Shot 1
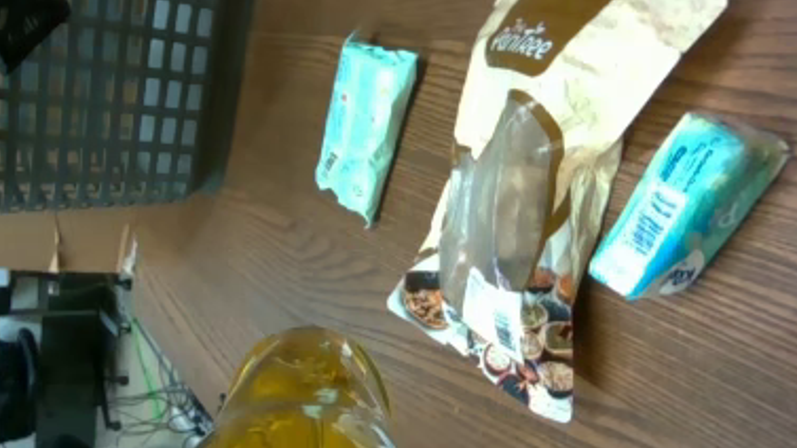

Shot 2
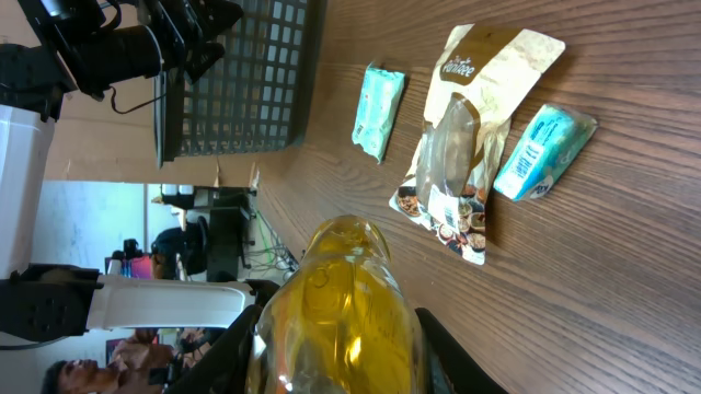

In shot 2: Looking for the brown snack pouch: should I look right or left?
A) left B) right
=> B) right
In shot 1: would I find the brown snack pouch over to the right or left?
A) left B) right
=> B) right
